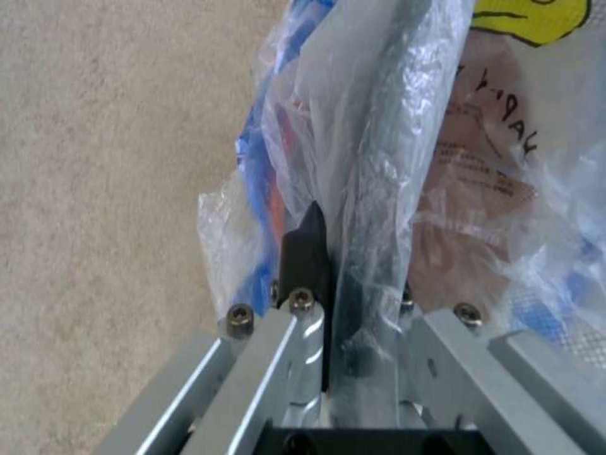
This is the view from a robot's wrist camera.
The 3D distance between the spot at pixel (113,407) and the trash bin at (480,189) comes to 451 millimeters.
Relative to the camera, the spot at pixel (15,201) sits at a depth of 354 millimeters.
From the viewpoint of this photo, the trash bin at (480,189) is 209 millimeters away.
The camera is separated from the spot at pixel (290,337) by 82 millimeters.
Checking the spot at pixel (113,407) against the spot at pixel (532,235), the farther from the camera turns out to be the spot at pixel (113,407).
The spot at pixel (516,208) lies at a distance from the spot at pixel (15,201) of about 501 millimeters.
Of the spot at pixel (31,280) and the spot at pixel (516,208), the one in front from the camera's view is the spot at pixel (516,208).
